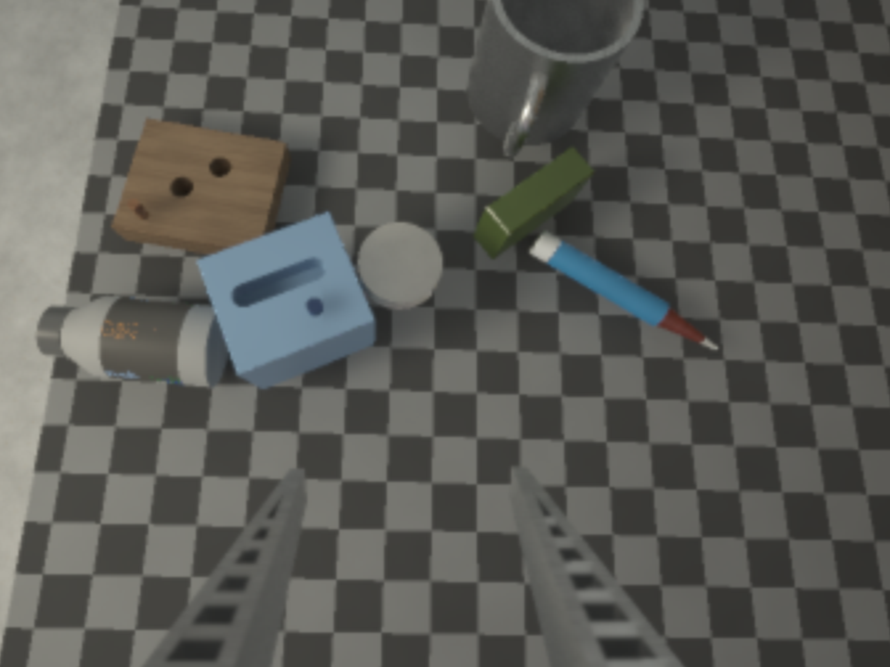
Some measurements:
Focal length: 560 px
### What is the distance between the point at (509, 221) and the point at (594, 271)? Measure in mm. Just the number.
72

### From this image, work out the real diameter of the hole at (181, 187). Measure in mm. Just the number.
15

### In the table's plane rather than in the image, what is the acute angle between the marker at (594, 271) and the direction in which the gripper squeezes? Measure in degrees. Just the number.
33

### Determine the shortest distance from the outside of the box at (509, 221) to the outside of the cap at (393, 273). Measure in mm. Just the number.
29

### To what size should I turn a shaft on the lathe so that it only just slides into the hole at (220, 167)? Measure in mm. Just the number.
14

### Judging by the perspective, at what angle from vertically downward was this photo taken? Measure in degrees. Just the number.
14

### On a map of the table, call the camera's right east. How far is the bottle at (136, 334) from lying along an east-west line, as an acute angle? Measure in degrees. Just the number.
4

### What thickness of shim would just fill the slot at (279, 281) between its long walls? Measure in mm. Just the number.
13

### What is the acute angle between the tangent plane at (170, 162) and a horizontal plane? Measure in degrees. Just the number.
1

